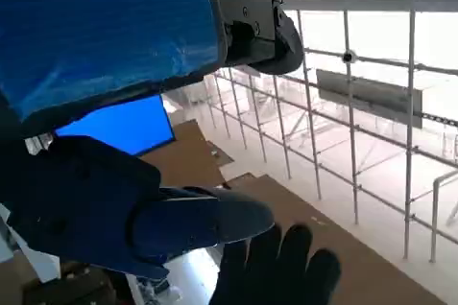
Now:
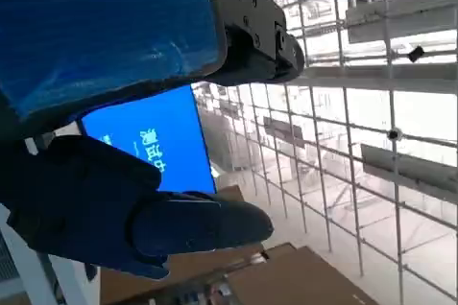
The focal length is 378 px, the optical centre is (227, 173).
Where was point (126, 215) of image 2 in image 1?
on the gripper
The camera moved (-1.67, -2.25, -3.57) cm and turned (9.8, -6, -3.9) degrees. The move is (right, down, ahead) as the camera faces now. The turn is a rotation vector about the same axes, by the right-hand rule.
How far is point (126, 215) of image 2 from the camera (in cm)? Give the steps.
Same point in image 1: it moves with the camera, so can't triangulate
Depth ≈ 9.2 cm
